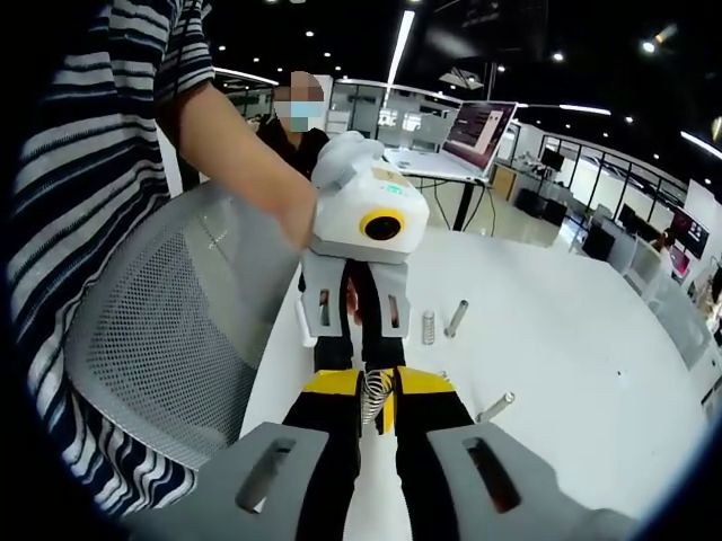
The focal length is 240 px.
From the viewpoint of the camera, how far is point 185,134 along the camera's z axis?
0.555 feet

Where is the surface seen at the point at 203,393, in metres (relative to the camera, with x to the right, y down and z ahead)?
(-0.156, 0.120, 0.161)

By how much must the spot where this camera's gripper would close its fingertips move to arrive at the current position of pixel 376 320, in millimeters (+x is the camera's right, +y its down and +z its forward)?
(1, -23, 44)

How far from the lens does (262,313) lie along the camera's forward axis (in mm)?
299

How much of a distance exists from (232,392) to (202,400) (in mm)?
45

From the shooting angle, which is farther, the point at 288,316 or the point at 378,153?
the point at 288,316

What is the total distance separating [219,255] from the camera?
0.832ft

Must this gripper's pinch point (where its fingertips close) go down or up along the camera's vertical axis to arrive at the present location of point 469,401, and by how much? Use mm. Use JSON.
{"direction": "down", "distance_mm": 87}

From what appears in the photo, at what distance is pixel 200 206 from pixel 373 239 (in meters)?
0.229

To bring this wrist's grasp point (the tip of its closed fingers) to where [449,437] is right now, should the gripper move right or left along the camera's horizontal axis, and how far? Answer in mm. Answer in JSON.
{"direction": "right", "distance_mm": 19}

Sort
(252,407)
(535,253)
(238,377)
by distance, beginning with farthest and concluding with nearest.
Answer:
(535,253)
(238,377)
(252,407)

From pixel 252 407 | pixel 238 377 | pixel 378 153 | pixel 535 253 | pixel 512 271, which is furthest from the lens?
pixel 535 253

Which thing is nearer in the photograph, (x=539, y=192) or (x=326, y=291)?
(x=326, y=291)

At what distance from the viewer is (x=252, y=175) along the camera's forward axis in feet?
0.637

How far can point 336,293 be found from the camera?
6.38 inches

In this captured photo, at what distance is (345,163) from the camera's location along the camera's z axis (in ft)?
0.461

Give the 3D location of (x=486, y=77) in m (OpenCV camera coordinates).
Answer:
(0.398, -0.645, 0.542)

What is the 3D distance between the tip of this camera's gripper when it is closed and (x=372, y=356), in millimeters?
30

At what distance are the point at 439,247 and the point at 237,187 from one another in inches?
16.77

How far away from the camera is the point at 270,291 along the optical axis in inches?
12.91

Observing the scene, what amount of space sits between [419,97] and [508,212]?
10.573ft

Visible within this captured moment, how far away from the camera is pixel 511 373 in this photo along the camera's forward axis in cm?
24.8

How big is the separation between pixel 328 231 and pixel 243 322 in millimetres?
197

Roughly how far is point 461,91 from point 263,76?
4.603m

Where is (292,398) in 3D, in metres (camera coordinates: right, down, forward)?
(-0.076, 0.131, 0.203)

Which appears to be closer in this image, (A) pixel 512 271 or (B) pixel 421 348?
(B) pixel 421 348

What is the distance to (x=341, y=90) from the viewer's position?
4478mm
